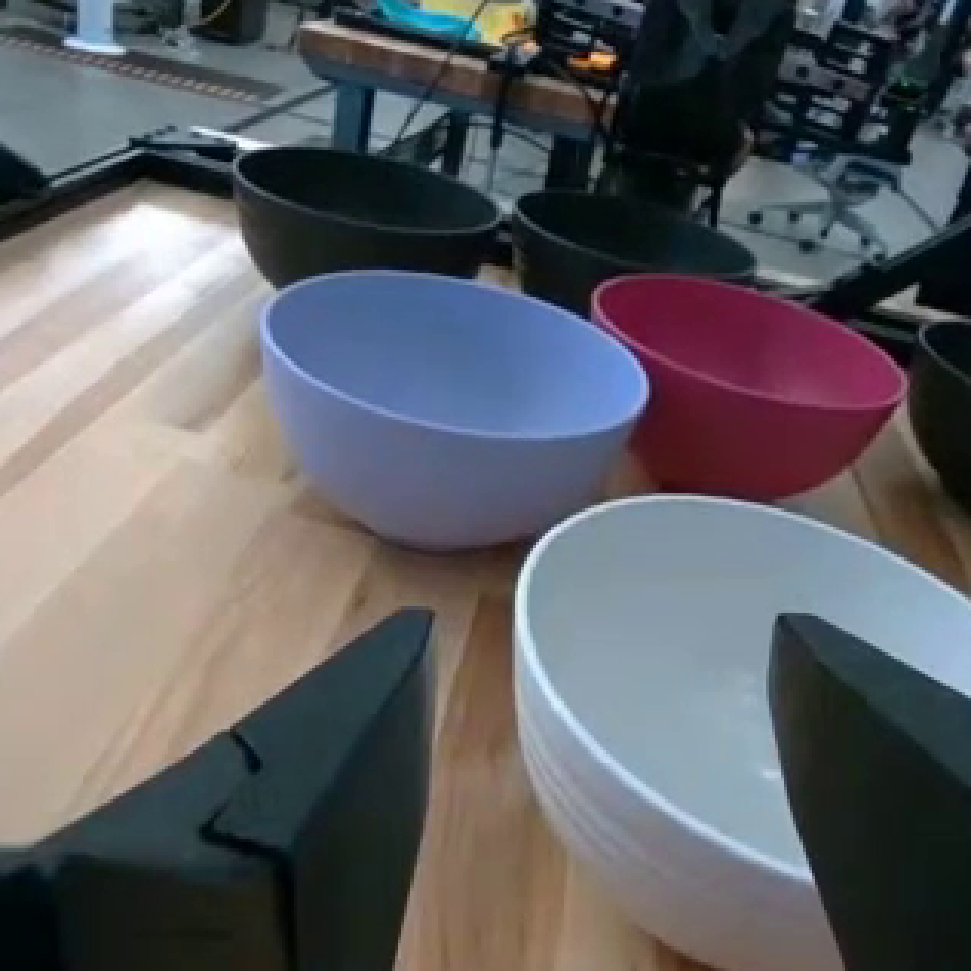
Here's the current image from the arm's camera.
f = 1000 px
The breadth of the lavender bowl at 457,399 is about 12.7cm.
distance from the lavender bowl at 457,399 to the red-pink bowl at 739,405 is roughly 12.7cm
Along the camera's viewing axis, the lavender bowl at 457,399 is 45.5cm out.
